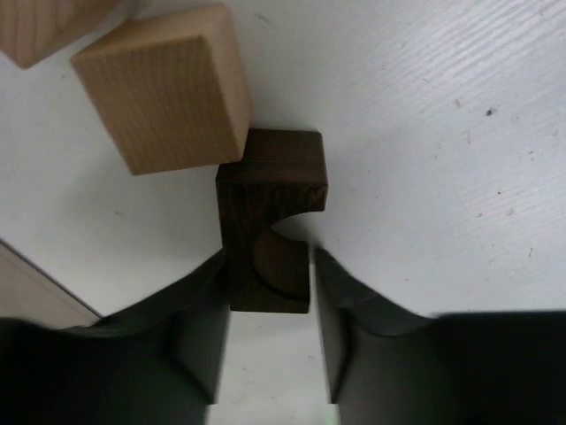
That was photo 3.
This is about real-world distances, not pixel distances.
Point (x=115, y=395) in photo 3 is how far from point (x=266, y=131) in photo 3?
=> As the crow flies, point (x=266, y=131) in photo 3 to point (x=115, y=395) in photo 3 is 8.0 centimeters.
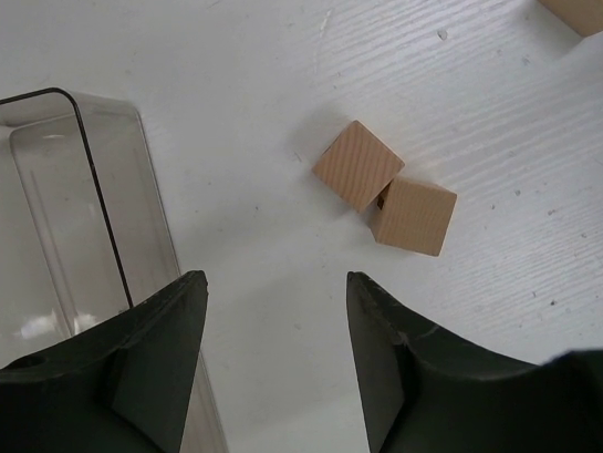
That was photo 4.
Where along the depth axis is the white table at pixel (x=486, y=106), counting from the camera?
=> The image puts the white table at pixel (x=486, y=106) at a depth of 21.0 centimeters.
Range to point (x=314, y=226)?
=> The camera sees point (x=314, y=226) at a depth of 22.7 centimeters.
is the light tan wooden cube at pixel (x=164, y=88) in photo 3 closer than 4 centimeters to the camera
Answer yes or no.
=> no
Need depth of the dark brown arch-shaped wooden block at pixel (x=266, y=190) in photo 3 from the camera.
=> The dark brown arch-shaped wooden block at pixel (x=266, y=190) in photo 3 is at a depth of 9.1 centimeters.
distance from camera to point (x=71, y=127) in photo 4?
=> Point (x=71, y=127) in photo 4 lies at roughly 22.3 centimeters from the camera.
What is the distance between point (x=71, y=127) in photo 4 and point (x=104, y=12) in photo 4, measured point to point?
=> The Euclidean distance from point (x=71, y=127) in photo 4 to point (x=104, y=12) in photo 4 measures 6.0 centimeters.
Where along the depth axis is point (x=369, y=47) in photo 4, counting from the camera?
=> From the look of it, point (x=369, y=47) in photo 4 is 20.7 centimeters from the camera.
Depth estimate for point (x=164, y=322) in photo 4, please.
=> The image puts point (x=164, y=322) in photo 4 at a depth of 10.2 centimeters.
